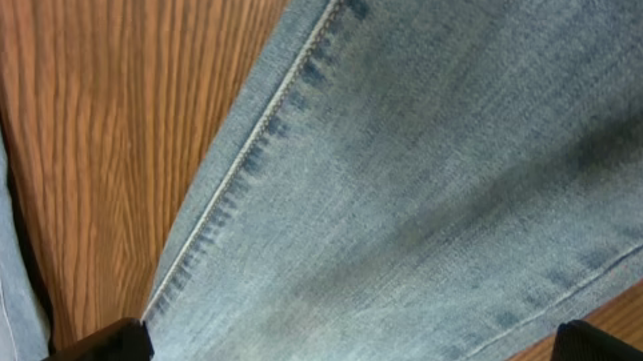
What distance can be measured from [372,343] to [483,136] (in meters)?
0.139

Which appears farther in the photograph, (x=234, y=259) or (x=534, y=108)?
(x=234, y=259)

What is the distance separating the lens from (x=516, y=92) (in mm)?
129

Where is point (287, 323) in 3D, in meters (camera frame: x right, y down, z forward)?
(-0.019, 0.081, 0.248)

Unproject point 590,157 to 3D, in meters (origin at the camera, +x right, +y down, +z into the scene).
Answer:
(0.086, -0.007, 0.132)

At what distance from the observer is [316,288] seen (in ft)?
0.719

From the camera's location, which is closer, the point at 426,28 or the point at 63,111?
the point at 426,28

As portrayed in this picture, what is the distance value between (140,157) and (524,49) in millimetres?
168

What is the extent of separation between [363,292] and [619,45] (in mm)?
146

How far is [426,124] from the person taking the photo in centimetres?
14.6

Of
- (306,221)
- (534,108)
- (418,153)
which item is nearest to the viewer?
(534,108)

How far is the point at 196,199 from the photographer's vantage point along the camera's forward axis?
210 mm

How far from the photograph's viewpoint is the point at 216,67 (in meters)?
0.162

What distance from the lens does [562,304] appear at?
6.73 inches

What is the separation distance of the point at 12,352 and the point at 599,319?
0.504 m

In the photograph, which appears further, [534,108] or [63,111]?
[63,111]

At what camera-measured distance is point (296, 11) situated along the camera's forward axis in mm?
139

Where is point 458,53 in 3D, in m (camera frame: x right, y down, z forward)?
(0.042, -0.038, 0.129)

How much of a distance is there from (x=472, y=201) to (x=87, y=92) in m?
0.167

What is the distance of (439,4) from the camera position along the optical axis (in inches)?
4.84

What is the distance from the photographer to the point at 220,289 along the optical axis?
0.250 m

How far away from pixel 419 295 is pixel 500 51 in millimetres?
117

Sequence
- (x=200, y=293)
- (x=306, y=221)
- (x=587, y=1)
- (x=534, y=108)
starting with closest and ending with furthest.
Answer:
(x=587, y=1)
(x=534, y=108)
(x=306, y=221)
(x=200, y=293)
